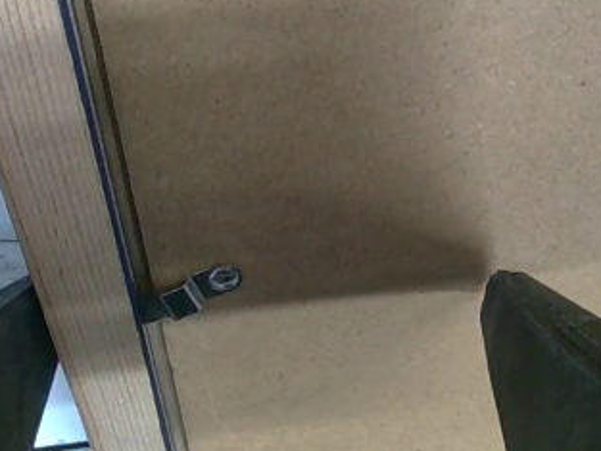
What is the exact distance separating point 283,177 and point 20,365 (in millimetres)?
55

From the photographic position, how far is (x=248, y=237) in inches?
5.62

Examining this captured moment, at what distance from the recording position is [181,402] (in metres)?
0.168

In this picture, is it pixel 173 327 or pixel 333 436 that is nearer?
pixel 173 327

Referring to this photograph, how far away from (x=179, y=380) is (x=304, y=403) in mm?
30

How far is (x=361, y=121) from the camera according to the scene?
0.432 ft

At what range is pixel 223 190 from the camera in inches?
5.34

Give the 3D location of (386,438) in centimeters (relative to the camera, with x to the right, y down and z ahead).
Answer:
(2.1, 5.3, 18.8)

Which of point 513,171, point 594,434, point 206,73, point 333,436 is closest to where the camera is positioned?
point 594,434

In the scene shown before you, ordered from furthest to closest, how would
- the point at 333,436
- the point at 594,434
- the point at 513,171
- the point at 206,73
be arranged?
the point at 333,436 > the point at 513,171 > the point at 206,73 > the point at 594,434

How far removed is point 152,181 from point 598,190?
0.088 meters

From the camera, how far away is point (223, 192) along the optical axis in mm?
136

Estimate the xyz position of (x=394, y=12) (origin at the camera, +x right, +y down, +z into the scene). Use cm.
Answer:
(1.5, -3.4, 12.0)

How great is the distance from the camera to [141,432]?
15.7cm

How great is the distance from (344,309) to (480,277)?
3.0 cm

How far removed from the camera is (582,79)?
0.439 ft

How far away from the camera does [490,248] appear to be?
155mm

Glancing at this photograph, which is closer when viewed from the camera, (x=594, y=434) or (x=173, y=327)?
(x=594, y=434)

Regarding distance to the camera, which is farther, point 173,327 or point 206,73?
point 173,327

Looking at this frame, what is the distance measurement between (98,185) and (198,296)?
38mm

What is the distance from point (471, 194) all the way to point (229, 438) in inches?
3.21

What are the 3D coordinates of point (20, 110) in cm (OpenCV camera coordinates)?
(-4.1, -1.7, 10.9)

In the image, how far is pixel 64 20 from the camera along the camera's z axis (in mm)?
102
